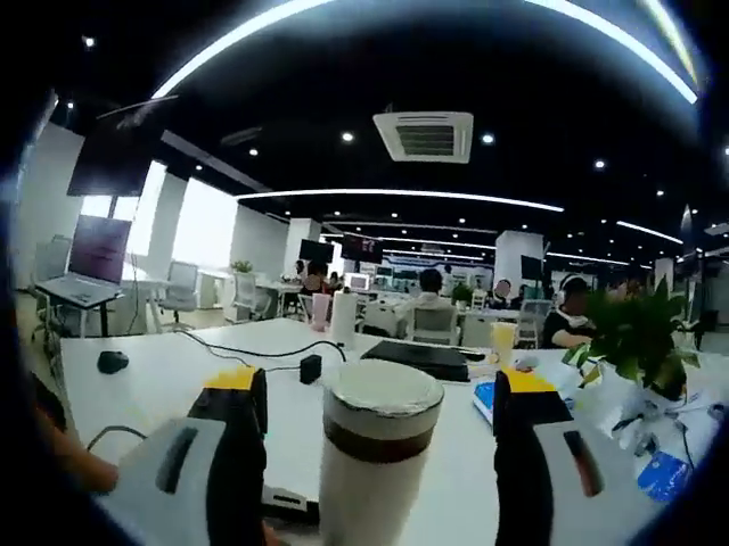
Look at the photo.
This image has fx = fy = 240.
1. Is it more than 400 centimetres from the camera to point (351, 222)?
Yes
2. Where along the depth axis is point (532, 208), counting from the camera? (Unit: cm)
400.9 centimetres from the camera.
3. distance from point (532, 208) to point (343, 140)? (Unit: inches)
They're about 148.4 inches apart.
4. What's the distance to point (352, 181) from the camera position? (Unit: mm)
Somewhere near 4285 millimetres.
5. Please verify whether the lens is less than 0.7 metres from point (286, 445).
Yes
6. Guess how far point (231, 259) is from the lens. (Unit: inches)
192.5 inches.
